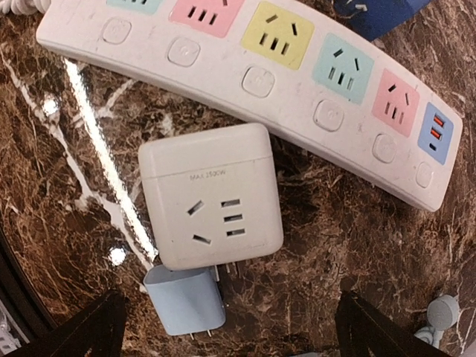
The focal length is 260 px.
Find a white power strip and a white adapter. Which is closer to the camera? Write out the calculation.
White power strip: pixel (273, 63), depth ≈ 12.3 cm
White adapter: pixel (210, 189), depth ≈ 10.0 cm
Compare the depths: 10.0 < 12.3
Closer: white adapter
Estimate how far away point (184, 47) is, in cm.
11.8
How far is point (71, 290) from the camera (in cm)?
16.0
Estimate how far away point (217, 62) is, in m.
0.121
